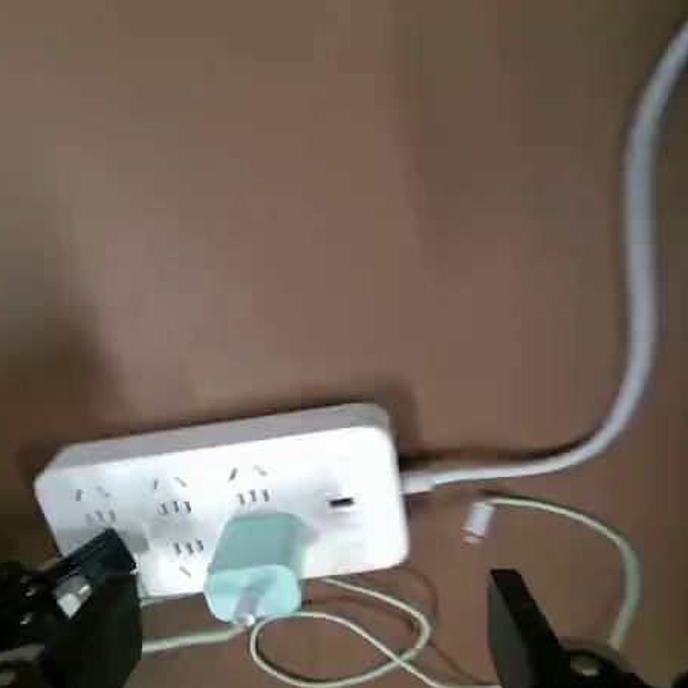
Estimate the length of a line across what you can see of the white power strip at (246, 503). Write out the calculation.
Real span: about 18.5 cm
Edge pixels: (52, 531), (400, 482)
Span in pixels = sqrt((400 - 52)^2 + (531 - 482)^2) = 351 px
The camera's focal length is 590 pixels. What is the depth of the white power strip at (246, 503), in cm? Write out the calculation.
Distance from the camera = focal length * real span / span in pixels = 590 * 18.5 / 351 = 31.1 cm
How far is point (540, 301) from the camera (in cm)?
29.1
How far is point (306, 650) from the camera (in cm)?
37.5
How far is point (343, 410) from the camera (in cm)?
30.2
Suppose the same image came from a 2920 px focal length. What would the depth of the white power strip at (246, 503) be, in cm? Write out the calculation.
Distance from the camera = focal length * real span / span in pixels = 2920 * 18.5 / 351 = 153.9 cm
